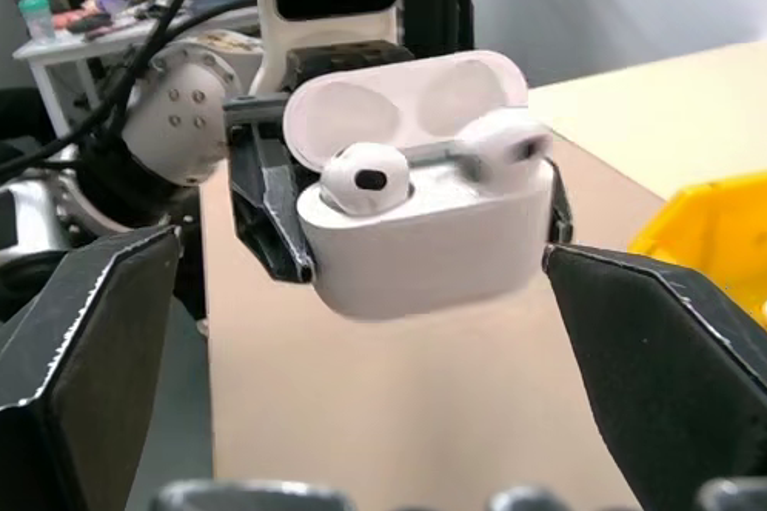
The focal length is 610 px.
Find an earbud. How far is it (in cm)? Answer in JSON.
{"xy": [367, 177], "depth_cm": 11.8}
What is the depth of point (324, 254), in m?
0.125
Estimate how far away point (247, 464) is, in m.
0.327
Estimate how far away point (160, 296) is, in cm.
9.0
